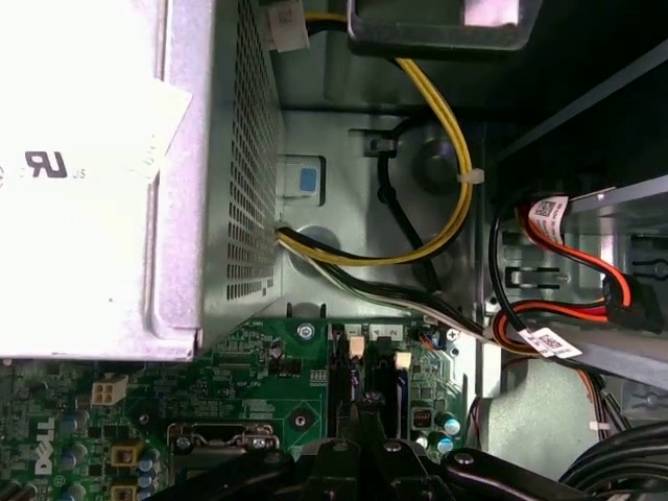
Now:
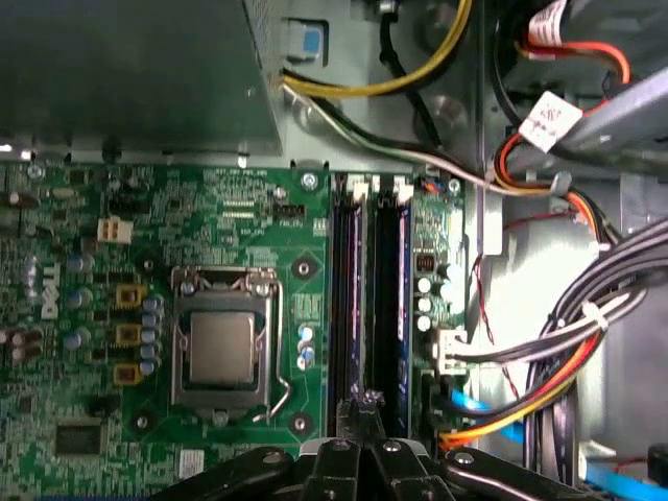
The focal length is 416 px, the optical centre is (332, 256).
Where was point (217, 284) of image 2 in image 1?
[213, 441]
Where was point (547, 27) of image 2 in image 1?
[547, 223]
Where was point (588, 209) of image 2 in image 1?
[586, 377]
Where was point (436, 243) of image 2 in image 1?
[434, 392]
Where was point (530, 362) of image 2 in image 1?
out of view
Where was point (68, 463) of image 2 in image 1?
out of view
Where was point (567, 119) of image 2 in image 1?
[566, 350]
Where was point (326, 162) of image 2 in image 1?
[323, 305]
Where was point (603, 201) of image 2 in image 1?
hidden
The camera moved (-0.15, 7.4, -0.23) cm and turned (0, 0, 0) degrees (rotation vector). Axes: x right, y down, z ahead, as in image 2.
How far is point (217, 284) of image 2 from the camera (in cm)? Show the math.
Same point in image 1: (213, 441)
Lens distortion: small
With the camera's turn undone = (213, 441) rotated by (0, 0, 0) degrees = (213, 441)
Shift in y = 441 - 284 = 157 px
Pixels from centre = 441 - 256 = 185 px
Depth = (focal length * move down - pixels from centre * move ahead) / shift = (416 * 7.4 - 185 * (-0.23)) / 157 = (3078.4 - (-42.55)) / 157 = 3120.95 / 157 = 19.9 cm
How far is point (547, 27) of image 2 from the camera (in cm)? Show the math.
Same point in image 1: (547, 223)
Lens distortion: small
With the camera's turn undone = (547, 223) rotated by (0, 0, 0) degrees = (547, 223)
Shift in y = 223 - 27 = 196 px
Pixels from centre = 223 - 256 = -33 px
Depth = (focal length * move down - pixels from centre * move ahead) / shift = (416 * 7.4 - (-33) * (-0.23)) / 196 = (3078.4 - 7.59) / 196 = 3070.81 / 196 = 15.7 cm
